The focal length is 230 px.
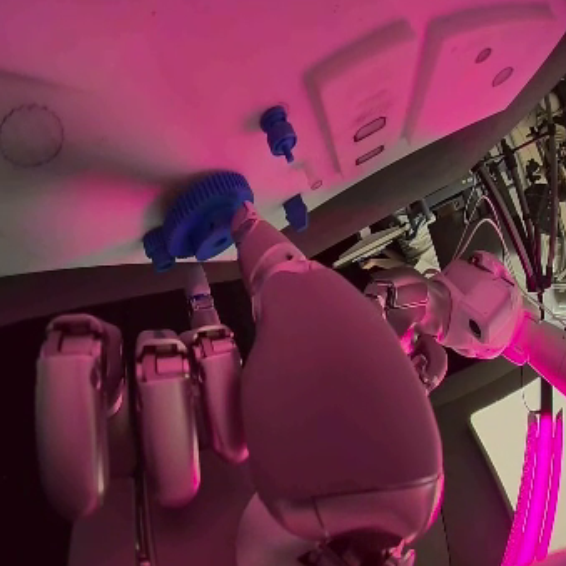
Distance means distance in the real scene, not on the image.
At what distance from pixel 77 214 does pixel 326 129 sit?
0.444 ft

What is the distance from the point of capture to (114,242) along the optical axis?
0.379 feet

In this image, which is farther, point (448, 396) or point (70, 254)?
point (448, 396)

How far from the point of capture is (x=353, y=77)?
0.272 feet

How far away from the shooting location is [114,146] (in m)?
0.07

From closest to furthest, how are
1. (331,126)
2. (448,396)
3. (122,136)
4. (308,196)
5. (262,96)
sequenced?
(122,136), (262,96), (331,126), (308,196), (448,396)

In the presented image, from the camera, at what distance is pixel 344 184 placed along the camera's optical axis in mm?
223

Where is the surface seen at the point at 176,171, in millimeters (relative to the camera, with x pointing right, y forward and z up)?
(-51, 98, 45)

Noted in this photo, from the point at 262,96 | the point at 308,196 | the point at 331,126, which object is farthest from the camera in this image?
the point at 308,196

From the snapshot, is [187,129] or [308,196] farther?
[308,196]

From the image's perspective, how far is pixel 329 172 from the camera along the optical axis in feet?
0.60

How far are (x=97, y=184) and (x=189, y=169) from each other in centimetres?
4.5

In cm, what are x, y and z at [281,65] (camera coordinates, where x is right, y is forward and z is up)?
(0.1, 7.3, 6.7)

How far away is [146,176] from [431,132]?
22.5 centimetres

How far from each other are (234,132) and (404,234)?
1616 mm

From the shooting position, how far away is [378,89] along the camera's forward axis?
0.10 m

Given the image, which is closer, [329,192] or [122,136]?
[122,136]

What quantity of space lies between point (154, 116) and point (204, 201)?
49 millimetres

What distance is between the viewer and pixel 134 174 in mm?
83

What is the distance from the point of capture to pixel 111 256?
0.12 metres

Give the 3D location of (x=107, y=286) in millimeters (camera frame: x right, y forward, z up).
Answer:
(-166, 174, 1)

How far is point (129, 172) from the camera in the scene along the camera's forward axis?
0.264ft

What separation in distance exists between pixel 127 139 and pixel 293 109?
75mm
